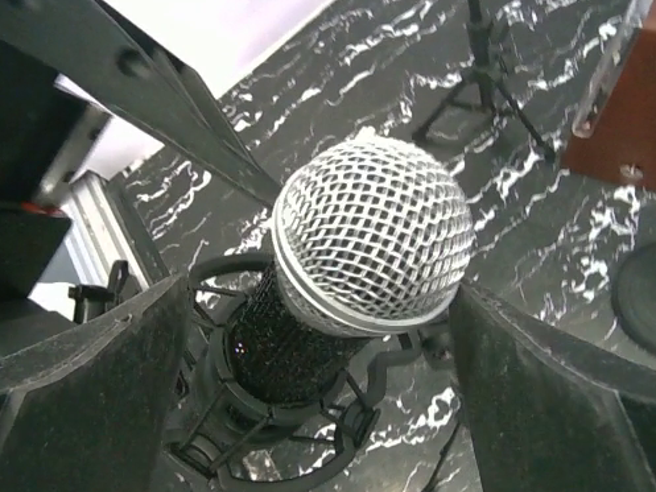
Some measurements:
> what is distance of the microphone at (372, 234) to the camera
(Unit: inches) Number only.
5.1
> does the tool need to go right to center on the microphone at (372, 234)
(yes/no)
Yes.
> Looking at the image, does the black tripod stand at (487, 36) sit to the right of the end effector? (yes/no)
Yes.
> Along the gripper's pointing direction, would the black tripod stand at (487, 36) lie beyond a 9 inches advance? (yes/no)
Yes.
